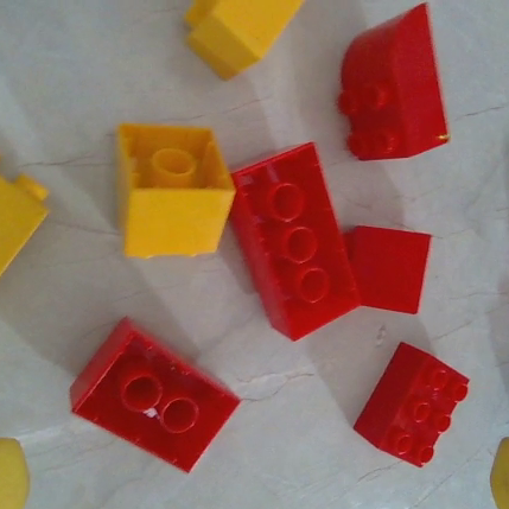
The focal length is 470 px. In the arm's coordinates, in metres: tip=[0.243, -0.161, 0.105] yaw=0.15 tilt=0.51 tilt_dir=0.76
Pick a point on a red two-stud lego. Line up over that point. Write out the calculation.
Red two-stud lego: at (134, 390)
Going straight down, the gripper lands at: (170, 360)
Error right in the image ≈ -0.012 m
Error up in the image ≈ -0.009 m
Image right, in the arm's axes = (cos(yaw), sin(yaw)) = (cos(0.15), sin(0.15)) = (0.989, 0.149)
Image up, in the arm's axes = (-sin(yaw), cos(yaw)) = (-0.149, 0.989)
Move = error right × image right + error up × image up = -0.012 × (0.989, 0.149) + (-0.009) × (-0.149, 0.989) = (-0.011, -0.011) m
Goal = tip + move = (0.243, -0.161) + (-0.011, -0.011) = (0.232, -0.172) m
Length of the move = √((-0.011)² + (-0.011)²) = 0.016 m
Lined up before moving (within 0.02 m)? 0.016 < 0.02, so yes
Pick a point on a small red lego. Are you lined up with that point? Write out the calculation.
Small red lego: at (389, 100)
Going straight down, the gripper lands at: (170, 360)
Error right in the image ≈ 0.078 m
Error up in the image ≈ 0.086 m
Image right, in the arm's axes = (cos(yaw), sin(yaw)) = (cos(0.15), sin(0.15)) = (0.989, 0.149)
Image up, in the arm's axes = (-sin(yaw), cos(yaw)) = (-0.149, 0.989)
Move = error right × image right + error up × image up = 0.078 × (0.989, 0.149) + 0.086 × (-0.149, 0.989) = (0.064, 0.097) m
Goal = tip + move = (0.243, -0.161) + (0.064, 0.097) = (0.307, -0.064) m
Length of the move = √(0.064² + 0.097²) = 0.116 m
Lined up (within 0.02 m)? 0.116 ≥ 0.02, so no
